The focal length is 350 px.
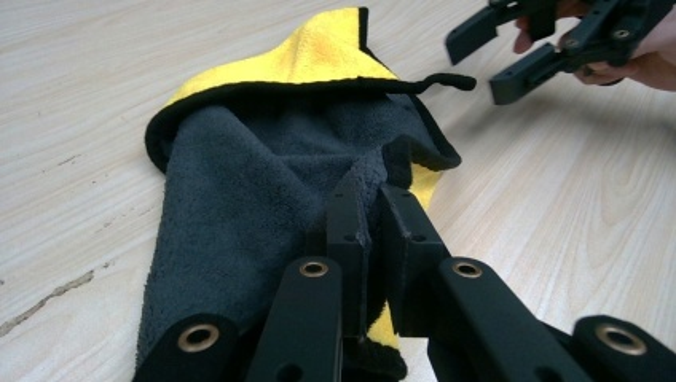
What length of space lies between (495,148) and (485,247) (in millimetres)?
97

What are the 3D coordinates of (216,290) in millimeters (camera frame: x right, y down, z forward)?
(-56, 45, 158)

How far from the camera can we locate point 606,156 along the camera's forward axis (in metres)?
0.282

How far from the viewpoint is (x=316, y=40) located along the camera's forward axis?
0.861 ft

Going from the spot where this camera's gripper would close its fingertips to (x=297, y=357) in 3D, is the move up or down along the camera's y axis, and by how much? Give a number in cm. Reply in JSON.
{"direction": "down", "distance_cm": 1.7}

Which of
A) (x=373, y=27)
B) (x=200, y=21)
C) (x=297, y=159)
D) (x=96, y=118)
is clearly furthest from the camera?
(x=373, y=27)

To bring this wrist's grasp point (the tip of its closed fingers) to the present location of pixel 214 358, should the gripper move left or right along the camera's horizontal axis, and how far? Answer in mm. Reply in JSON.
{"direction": "left", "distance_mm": 29}

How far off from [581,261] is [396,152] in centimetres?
15.0

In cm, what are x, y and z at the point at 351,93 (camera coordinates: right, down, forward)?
(1.0, -7.1, 25.1)

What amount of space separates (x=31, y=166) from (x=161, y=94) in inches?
3.72

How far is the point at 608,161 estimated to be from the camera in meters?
0.278

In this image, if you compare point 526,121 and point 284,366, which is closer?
point 284,366

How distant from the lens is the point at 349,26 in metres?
0.295

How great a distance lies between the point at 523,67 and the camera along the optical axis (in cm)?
21.9

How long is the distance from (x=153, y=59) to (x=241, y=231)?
199mm

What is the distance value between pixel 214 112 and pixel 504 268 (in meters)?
0.197

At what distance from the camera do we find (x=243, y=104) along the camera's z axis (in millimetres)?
237

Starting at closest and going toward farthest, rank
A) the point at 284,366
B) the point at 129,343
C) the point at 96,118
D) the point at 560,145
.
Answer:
the point at 284,366 → the point at 129,343 → the point at 96,118 → the point at 560,145

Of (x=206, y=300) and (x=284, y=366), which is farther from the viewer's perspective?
(x=206, y=300)

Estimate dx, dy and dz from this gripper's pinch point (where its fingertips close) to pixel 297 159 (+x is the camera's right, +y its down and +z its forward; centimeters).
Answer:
(-3.3, -2.6, 8.9)

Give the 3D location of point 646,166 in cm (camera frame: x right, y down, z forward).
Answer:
(25.2, -2.0, 28.0)

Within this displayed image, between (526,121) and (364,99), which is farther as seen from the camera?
(526,121)

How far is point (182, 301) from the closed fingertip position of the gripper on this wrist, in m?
0.094

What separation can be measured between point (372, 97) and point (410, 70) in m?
0.099

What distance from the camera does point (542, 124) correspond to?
300 millimetres

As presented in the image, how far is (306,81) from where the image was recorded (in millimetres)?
241

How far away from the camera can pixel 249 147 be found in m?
0.192
